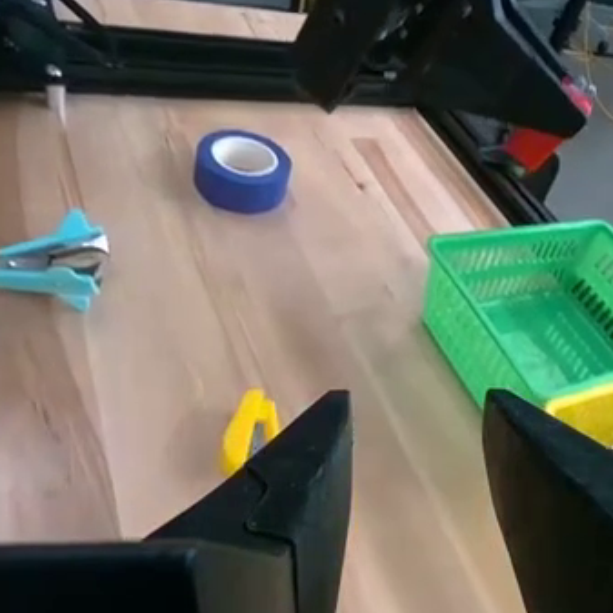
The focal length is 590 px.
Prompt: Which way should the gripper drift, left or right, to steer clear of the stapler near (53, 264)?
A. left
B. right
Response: B

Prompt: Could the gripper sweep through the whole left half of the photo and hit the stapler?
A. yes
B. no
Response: A

